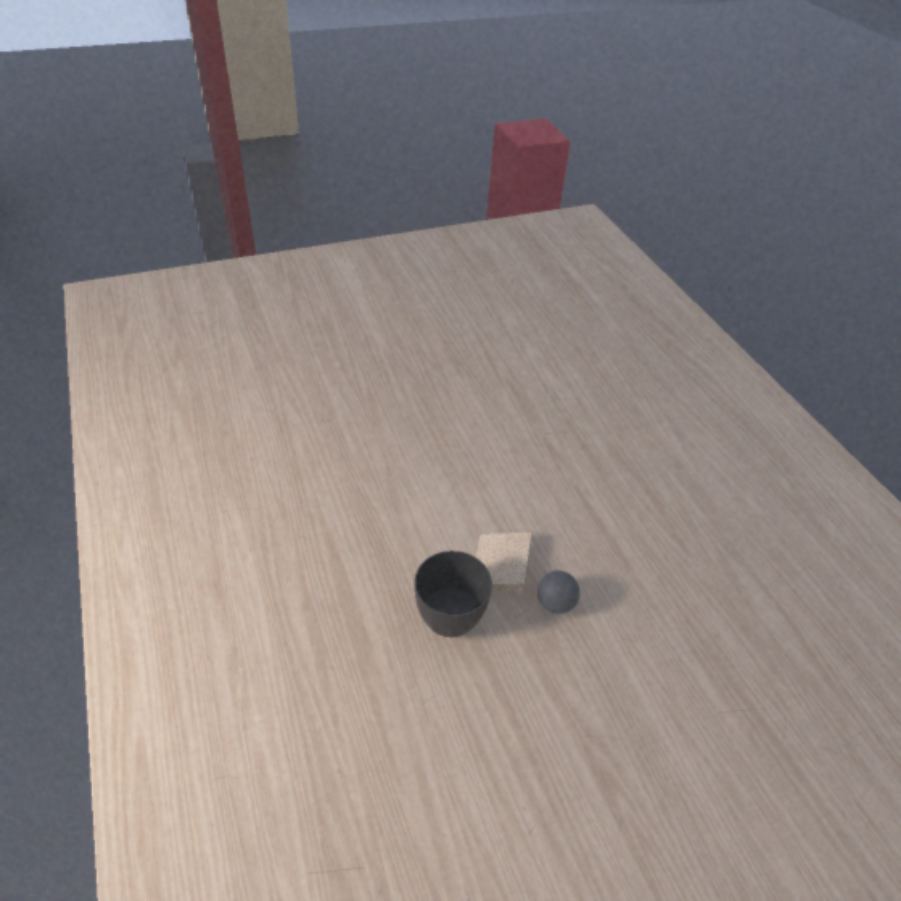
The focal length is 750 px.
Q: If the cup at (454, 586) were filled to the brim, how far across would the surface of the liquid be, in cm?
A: 7.1 cm
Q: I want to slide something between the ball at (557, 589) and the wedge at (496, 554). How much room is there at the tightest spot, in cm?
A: 1.4 cm
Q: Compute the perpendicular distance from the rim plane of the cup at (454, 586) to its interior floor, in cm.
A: 5.0 cm
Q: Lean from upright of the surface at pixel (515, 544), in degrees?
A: 71°
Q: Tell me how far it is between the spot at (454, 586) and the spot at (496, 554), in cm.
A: 6.2 cm
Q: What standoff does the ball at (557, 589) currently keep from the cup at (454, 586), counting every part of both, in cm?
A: 5.2 cm
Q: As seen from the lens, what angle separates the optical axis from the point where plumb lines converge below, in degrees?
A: 44°
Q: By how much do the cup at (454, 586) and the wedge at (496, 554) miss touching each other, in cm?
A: 1.5 cm
